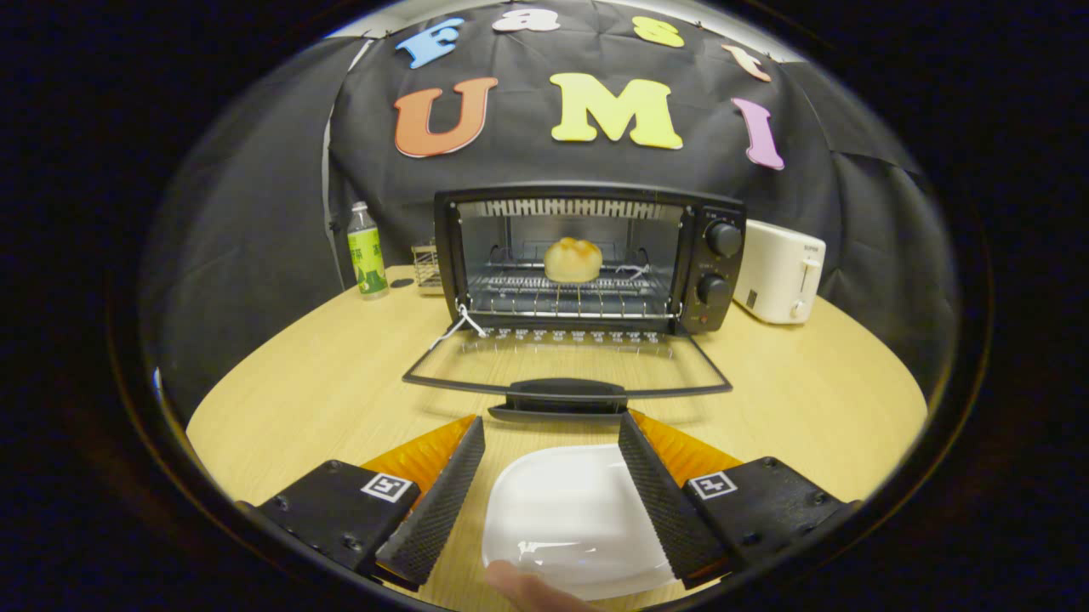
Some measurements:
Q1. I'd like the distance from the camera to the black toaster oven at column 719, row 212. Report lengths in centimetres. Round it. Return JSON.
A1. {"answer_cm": 23}

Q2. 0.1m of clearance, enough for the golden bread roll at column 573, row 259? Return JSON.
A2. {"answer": true}

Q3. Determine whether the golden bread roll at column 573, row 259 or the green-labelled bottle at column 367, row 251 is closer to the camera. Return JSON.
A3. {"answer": "golden bread roll"}

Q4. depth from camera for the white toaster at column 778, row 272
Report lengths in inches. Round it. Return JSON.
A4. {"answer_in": 12}

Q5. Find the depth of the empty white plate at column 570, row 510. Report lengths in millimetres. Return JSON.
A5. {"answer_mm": 126}

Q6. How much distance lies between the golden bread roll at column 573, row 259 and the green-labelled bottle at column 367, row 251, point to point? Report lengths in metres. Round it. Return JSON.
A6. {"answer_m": 0.38}

